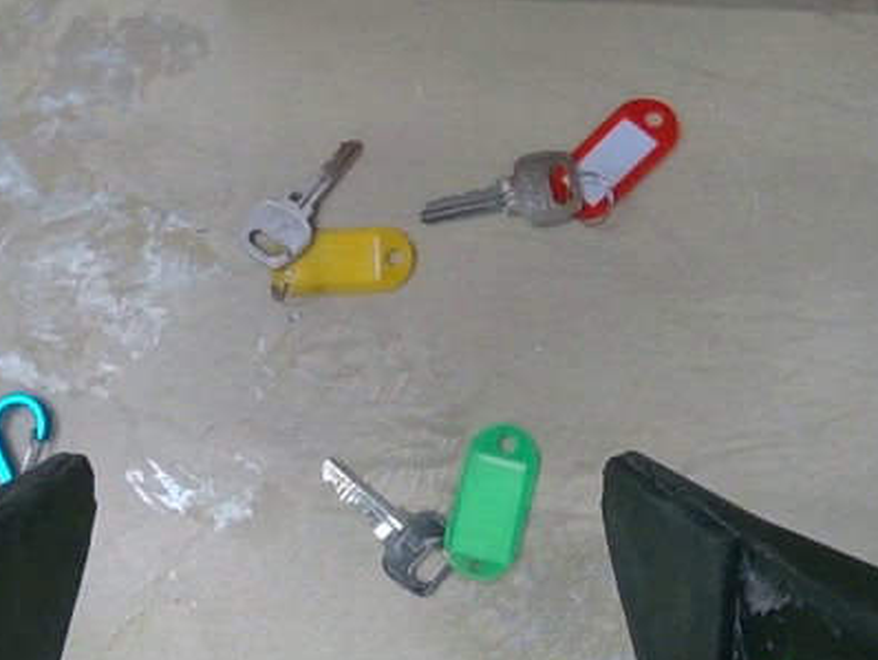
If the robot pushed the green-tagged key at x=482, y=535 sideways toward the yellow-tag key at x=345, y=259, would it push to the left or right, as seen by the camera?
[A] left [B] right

[A] left

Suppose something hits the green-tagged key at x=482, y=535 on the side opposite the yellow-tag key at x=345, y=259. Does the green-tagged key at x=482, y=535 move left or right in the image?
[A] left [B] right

[A] left

